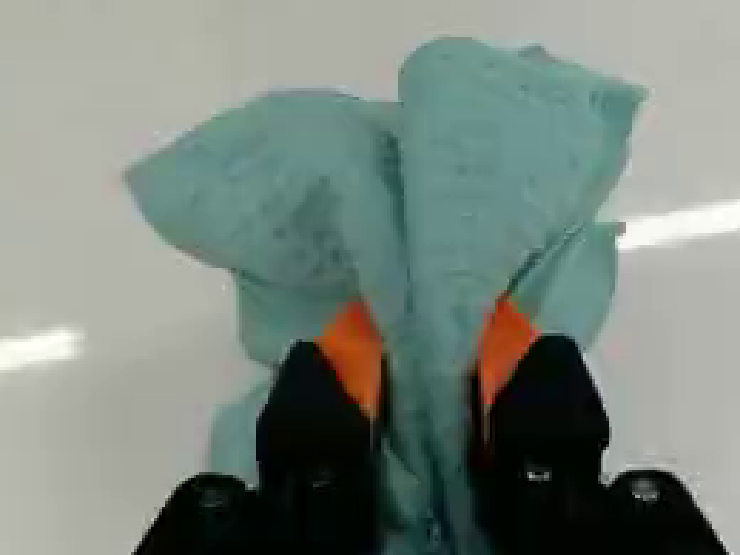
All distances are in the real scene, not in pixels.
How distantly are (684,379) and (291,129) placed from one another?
20.5cm

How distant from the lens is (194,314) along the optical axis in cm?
30.6

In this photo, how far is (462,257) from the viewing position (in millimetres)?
133

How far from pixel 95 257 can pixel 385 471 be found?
234mm

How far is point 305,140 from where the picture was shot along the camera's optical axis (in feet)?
0.50

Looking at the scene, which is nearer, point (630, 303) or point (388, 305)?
point (388, 305)

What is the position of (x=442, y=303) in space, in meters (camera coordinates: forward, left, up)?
(0.129, -0.014, -0.005)

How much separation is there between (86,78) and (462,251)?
0.994 feet

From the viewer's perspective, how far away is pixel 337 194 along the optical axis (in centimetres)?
14.6

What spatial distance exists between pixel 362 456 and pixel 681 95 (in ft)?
0.97

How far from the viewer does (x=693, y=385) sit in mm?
274

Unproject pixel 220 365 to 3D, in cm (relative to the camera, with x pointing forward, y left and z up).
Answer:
(29.5, 6.1, -3.6)

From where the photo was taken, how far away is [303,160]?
15.1cm

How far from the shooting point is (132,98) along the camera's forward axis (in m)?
0.36

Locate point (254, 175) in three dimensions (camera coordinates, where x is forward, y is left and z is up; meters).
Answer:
(0.154, 0.026, 0.023)

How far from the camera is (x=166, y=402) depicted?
0.955ft

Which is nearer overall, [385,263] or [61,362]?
[385,263]

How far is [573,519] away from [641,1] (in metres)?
0.33

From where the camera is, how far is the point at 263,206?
0.505 feet

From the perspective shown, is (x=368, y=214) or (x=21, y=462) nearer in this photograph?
(x=368, y=214)

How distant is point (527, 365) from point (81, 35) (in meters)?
0.35
